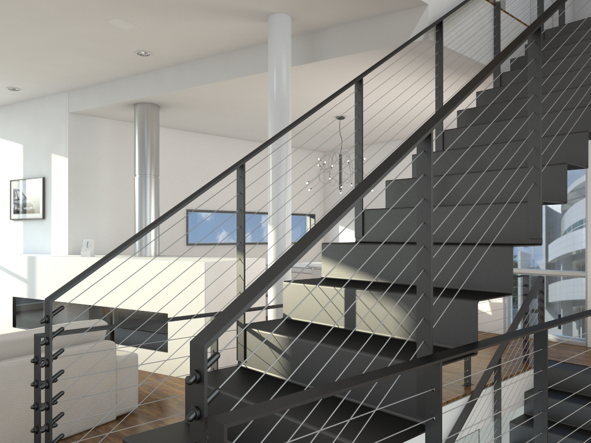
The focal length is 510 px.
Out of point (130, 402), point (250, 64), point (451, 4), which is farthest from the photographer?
point (250, 64)

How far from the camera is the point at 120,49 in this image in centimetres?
377

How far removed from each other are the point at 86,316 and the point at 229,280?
1.39 metres

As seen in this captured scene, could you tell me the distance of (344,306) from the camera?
2.00 m

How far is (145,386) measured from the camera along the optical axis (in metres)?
3.50

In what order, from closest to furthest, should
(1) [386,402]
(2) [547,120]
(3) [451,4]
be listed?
(1) [386,402] < (2) [547,120] < (3) [451,4]

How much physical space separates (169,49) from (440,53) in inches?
76.9

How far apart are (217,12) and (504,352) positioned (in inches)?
142

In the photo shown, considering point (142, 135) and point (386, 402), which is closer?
point (386, 402)

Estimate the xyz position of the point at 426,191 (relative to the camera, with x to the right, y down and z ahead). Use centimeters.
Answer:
(37, -12, 143)

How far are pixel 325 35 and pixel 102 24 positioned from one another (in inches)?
57.4

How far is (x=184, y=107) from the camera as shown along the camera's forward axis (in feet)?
15.3

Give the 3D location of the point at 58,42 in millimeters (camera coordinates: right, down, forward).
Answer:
(-1687, -1368, 3634)

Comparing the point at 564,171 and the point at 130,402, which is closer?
the point at 564,171

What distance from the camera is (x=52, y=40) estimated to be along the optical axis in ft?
11.8

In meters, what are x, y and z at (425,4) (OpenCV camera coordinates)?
(0.77, -1.37, 3.04)

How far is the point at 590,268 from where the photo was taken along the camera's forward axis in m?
4.70

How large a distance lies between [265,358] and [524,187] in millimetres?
1323

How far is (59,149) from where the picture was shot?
4938 millimetres

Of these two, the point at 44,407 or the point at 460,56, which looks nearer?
the point at 44,407

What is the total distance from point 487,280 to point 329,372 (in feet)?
2.14

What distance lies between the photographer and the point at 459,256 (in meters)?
1.90

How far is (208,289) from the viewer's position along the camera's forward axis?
11.9 ft
